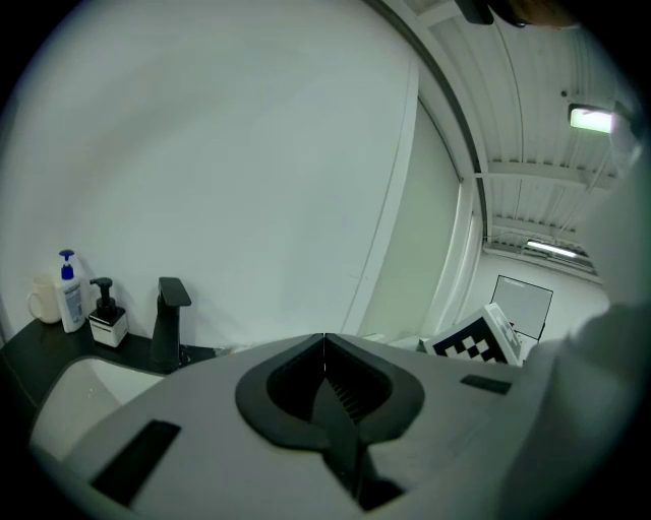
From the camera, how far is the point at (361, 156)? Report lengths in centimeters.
roughly 42.3 cm

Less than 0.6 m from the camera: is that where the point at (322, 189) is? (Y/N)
Y

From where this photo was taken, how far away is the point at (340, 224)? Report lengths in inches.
roughly 17.2 in

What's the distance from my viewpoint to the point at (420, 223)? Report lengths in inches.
roughly 39.9 in

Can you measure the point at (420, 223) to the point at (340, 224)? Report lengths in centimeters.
roughly 89.6 cm

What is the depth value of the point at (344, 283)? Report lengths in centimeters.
roughly 49.3 cm

